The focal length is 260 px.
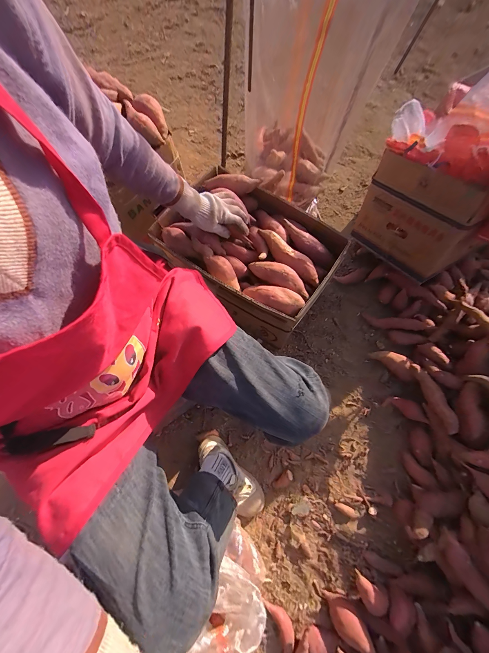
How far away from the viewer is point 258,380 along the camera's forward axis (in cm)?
37.7

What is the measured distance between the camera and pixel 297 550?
0.686 metres

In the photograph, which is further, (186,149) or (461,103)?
(186,149)

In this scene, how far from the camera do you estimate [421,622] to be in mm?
576

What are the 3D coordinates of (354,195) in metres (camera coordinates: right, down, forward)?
(0.437, -0.518, 1.031)

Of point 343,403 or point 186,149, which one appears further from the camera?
point 186,149

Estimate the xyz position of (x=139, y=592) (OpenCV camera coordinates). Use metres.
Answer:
(-0.119, 0.301, 0.294)

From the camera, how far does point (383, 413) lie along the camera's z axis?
2.562 ft

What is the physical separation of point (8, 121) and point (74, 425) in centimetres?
34.5

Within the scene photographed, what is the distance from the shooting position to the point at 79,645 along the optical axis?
234 millimetres

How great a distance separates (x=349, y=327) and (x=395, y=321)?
141 millimetres

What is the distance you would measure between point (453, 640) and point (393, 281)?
85.3cm

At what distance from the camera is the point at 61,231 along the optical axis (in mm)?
195

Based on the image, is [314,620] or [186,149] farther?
[186,149]

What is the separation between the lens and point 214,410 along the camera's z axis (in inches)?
30.57

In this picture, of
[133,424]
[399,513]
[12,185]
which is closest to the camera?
[12,185]

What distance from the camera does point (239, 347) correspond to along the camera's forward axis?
0.405 meters

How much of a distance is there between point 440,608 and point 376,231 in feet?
3.147

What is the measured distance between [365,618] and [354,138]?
5.124 ft

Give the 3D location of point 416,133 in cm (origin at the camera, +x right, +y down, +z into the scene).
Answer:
(41.1, -46.1, 62.0)

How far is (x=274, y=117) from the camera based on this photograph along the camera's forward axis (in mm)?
826

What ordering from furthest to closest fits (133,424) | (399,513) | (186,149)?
(186,149) → (399,513) → (133,424)

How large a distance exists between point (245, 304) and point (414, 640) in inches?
33.64
